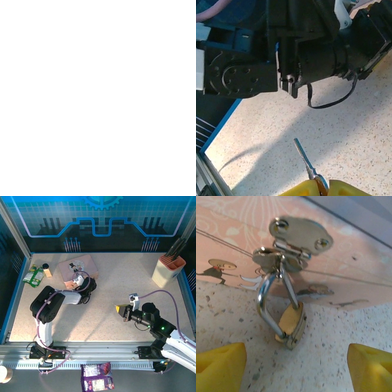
- the spot at pixel (269,87)-to-spot at pixel (371,128) depth gap: 76 mm
- the spot at pixel (253,194) camera range: 433 mm
- depth reading for the spot at pixel (350,42): 285 mm
- the spot at pixel (312,148) camera range: 395 mm
- distance between the spot at pixel (312,148) and the spot at pixel (371,128): 112 mm
- lens-to-spot at pixel (373,128) distance: 330 mm
- depth reading for the spot at pixel (365,121): 348 mm
